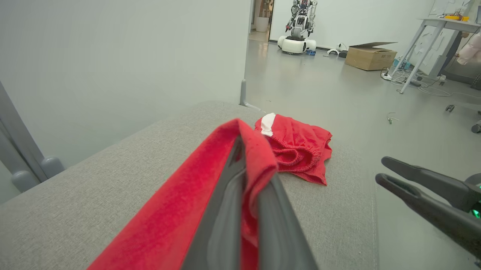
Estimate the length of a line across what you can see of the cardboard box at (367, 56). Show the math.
Actual span ≈ 113.8 cm
Opposite edges: (345, 56), (395, 56)
Span in pixels = 395 - 345 = 50 px
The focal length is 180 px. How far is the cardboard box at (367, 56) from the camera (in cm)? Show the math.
Depth = focal length × actual span / span in pixels = 180 × 113.8 / 50 = 409.7 cm
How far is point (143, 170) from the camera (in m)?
0.31
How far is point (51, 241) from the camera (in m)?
0.20
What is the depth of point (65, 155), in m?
0.52
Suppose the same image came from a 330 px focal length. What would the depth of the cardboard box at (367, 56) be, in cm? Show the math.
Depth = focal length × actual span / span in pixels = 330 × 113.8 / 50 = 751.1 cm
